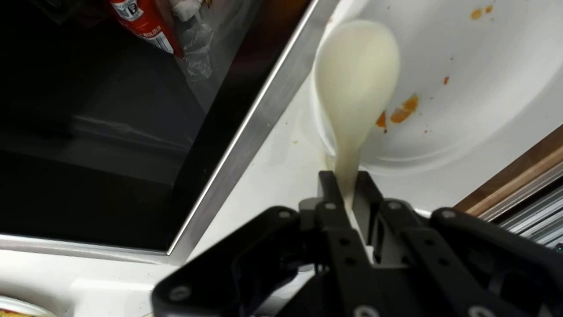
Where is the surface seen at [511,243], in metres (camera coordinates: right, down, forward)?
(0.073, 0.027, 0.104)

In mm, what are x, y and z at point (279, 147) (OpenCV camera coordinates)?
(-2, -8, 203)

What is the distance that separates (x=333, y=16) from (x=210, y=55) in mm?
317

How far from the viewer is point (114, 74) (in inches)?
16.34

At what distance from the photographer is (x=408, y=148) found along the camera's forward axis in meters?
0.217

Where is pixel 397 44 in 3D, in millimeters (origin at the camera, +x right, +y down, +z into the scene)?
(59, -59, 165)

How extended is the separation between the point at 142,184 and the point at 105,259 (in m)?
0.072

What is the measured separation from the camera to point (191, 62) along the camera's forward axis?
435 mm

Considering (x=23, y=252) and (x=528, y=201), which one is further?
(x=528, y=201)

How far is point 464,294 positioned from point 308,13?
125 mm

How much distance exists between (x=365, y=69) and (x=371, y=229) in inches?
2.85

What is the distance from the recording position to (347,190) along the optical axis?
16.3 cm

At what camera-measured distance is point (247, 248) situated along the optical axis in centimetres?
10.0

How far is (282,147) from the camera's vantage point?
20.4 cm

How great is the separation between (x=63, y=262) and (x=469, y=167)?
1.069ft

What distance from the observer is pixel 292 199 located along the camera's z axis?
0.801 feet

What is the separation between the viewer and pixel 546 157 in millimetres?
347

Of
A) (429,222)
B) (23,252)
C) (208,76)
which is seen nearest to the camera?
(429,222)

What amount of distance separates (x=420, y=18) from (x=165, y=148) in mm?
356

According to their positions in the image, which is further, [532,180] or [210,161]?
[532,180]

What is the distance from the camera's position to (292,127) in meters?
0.193

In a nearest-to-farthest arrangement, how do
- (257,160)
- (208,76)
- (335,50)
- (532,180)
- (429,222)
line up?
1. (429,222)
2. (335,50)
3. (257,160)
4. (532,180)
5. (208,76)

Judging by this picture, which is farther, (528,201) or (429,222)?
(528,201)
